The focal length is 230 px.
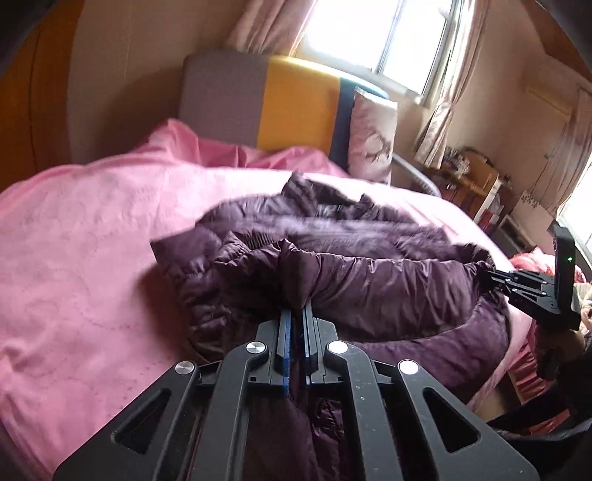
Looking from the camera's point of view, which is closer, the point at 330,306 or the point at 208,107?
the point at 330,306

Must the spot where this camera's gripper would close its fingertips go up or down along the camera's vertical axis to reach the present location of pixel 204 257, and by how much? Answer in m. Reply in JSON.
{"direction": "up", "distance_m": 0.025}

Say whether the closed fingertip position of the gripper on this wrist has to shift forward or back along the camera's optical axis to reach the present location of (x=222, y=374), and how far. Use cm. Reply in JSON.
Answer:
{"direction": "back", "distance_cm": 6.7}

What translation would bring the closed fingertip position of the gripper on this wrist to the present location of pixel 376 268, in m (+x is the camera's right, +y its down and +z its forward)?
(0.065, -0.017, 0.045)

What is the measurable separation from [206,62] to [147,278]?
3.176 ft

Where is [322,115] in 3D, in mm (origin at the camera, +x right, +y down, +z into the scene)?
(128, -633, 963)

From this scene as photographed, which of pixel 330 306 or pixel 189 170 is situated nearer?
pixel 330 306

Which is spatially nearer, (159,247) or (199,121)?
(159,247)

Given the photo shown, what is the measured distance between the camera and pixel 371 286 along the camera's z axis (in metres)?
0.167

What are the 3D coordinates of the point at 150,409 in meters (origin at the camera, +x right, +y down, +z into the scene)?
(-0.045, 0.050, 0.046)

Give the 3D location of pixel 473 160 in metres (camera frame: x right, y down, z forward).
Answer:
(1.770, -0.862, 1.641)

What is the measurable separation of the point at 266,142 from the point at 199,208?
0.746m

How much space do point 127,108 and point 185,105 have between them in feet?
1.532

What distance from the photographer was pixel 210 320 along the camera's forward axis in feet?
0.508

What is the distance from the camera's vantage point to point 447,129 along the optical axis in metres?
1.311

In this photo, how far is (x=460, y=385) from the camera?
0.130 m

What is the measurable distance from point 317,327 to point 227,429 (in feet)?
0.200

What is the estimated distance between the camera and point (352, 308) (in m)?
0.161

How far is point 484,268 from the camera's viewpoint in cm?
22.8

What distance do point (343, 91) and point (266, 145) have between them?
488 mm

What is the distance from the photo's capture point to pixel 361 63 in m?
1.097

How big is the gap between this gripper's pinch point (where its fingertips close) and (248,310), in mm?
41

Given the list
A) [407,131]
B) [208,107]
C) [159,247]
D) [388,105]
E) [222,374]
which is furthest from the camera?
[407,131]

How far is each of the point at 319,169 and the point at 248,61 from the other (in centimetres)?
59.8

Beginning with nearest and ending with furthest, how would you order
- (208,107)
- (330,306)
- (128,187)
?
(330,306), (128,187), (208,107)

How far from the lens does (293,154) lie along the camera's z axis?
36.76 inches

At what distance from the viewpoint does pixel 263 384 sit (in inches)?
2.59
